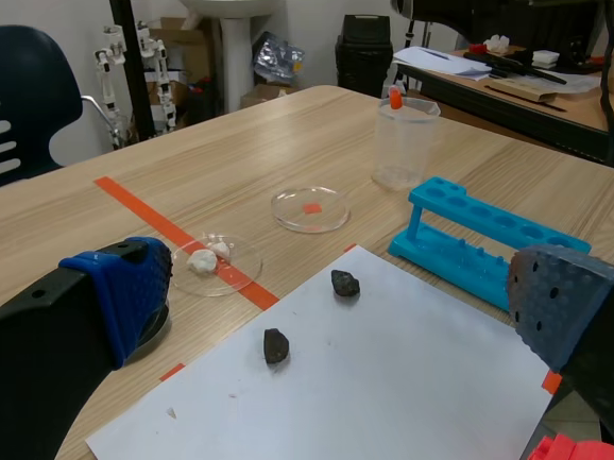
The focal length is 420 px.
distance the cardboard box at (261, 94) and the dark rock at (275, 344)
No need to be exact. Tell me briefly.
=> Around 235 centimeters, point to point.
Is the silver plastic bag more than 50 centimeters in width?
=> no
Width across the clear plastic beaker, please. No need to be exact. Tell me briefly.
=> 7 centimeters wide.
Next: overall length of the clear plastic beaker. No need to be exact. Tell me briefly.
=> Probably 12 centimeters.
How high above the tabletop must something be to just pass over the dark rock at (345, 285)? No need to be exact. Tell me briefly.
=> Its top is 2 centimeters up.
